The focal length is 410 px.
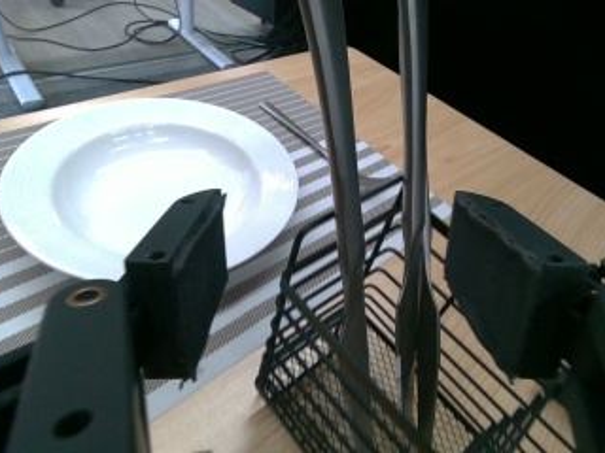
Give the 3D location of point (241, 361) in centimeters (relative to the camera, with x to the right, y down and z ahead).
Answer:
(-3.9, 8.5, 25.8)

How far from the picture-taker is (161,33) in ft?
6.478

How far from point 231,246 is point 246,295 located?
38 mm

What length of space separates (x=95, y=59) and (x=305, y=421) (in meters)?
1.899

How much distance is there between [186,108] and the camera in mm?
384

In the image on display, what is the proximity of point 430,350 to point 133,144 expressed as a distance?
11.73 inches

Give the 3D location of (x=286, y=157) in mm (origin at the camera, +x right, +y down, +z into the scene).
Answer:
(-14, -59, 353)

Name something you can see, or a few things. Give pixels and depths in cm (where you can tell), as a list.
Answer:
- utensil handles (341, 189)
- plate (138, 178): 34.6 cm
- basket (328, 376)

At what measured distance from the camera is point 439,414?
254mm

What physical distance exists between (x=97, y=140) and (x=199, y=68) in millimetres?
1609

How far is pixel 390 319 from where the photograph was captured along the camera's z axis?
29.3cm

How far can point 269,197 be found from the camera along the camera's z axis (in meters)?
0.321

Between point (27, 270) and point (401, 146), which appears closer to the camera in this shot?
point (27, 270)

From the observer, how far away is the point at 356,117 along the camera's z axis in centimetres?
48.6

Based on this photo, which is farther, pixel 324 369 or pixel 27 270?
pixel 27 270

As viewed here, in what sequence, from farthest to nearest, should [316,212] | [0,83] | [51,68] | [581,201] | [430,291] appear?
[51,68] > [0,83] > [581,201] > [316,212] > [430,291]

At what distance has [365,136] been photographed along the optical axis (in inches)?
18.14

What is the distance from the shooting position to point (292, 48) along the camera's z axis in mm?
2024
